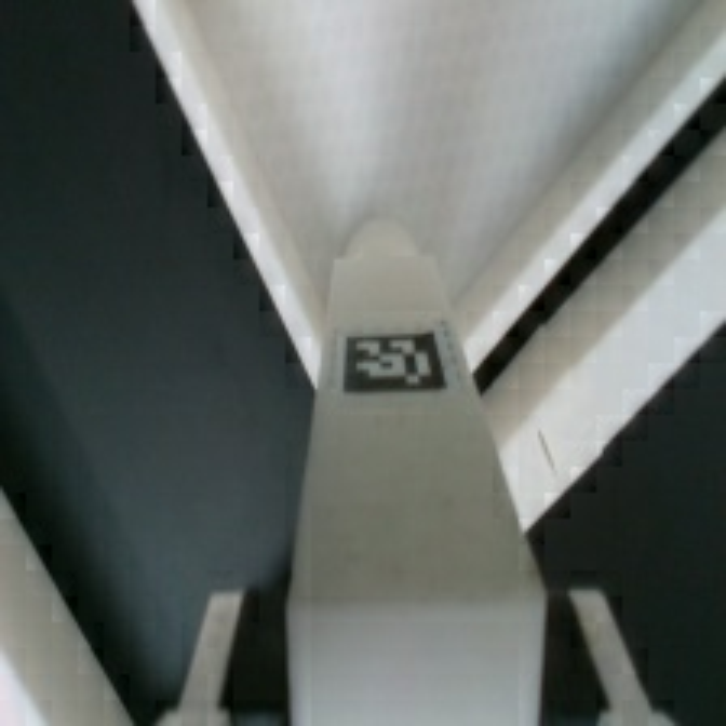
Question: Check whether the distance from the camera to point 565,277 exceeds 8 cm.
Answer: Yes.

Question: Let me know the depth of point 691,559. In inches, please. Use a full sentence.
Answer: Point 691,559 appears at a camera distance of 8.5 in.

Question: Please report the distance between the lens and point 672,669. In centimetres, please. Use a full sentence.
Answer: From the lens, point 672,669 is about 22.4 cm away.

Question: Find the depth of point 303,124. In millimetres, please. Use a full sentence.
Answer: Relative to the camera, point 303,124 sits at a depth of 180 mm.

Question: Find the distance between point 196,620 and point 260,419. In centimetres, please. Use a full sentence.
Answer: The distance separating point 196,620 and point 260,419 is roughly 6.0 cm.

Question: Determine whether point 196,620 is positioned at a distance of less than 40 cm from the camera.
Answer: Yes.

